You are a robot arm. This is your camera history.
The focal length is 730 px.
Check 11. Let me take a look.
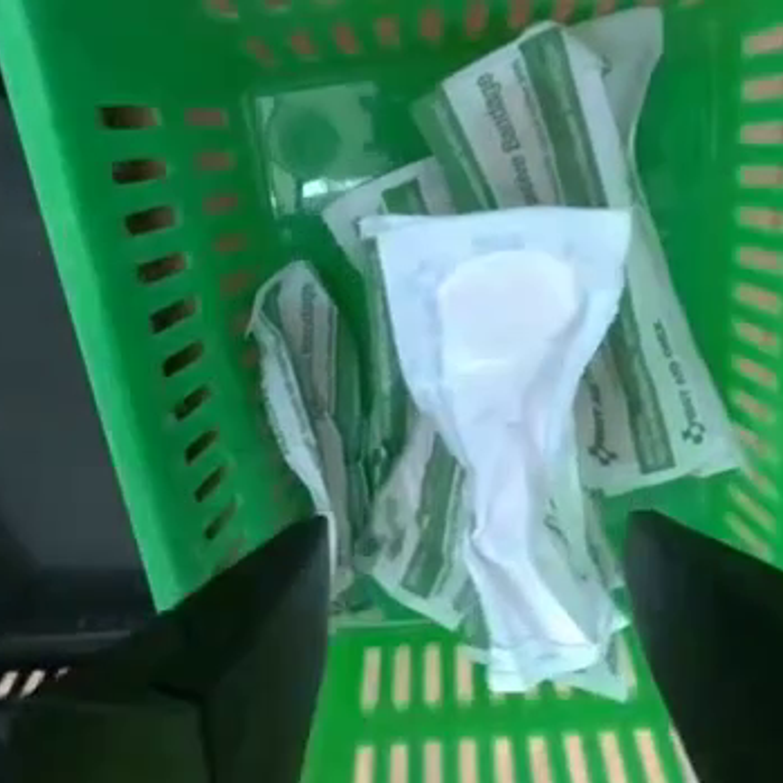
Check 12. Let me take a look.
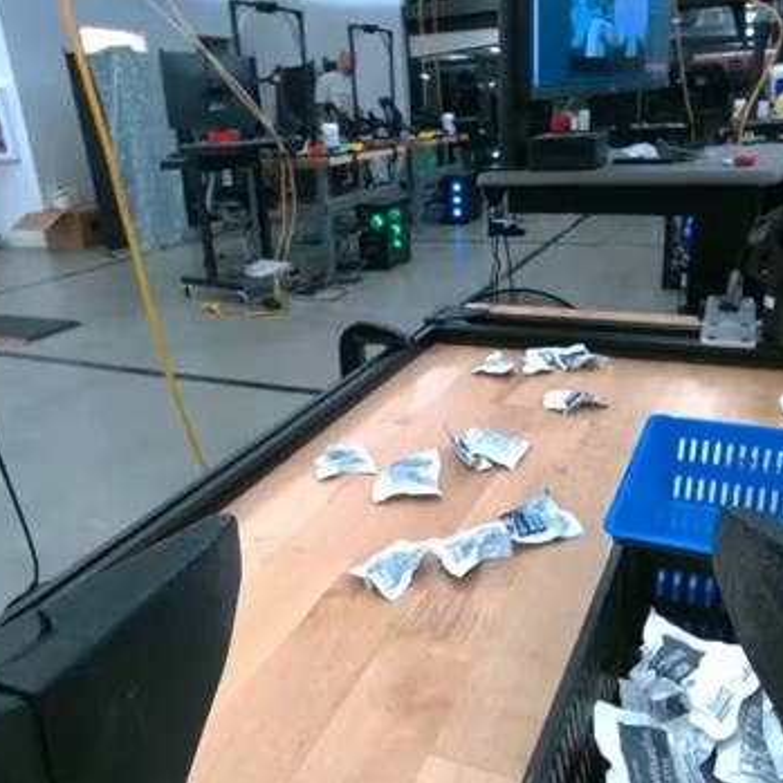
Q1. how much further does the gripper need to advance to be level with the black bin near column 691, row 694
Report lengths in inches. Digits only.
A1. 4.9

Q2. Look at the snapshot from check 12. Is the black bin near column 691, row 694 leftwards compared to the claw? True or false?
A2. False

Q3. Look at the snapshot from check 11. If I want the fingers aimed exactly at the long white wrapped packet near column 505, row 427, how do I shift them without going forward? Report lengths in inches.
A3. 0.2 right; 0.6 up

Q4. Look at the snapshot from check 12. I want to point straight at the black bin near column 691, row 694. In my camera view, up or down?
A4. down

